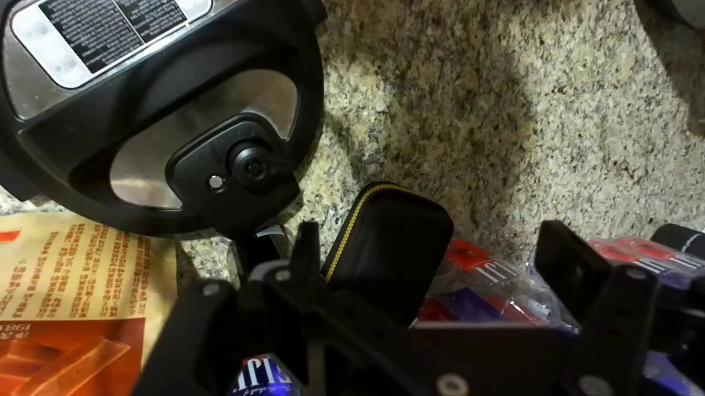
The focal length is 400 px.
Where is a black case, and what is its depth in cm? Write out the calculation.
Pixel: (395, 235)
Edge pixels: (343, 226), (435, 271)
Apparent span = sqrt((435 - 343)^2 + (271 - 226)^2) = 102 px
Physical span ≈ 9.6 cm
Depth = focal length * physical span / apparent span = 400 * 9.6 / 102 = 37.6 cm
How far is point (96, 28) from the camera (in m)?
0.234
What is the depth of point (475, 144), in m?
0.417
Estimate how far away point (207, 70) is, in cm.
24.5
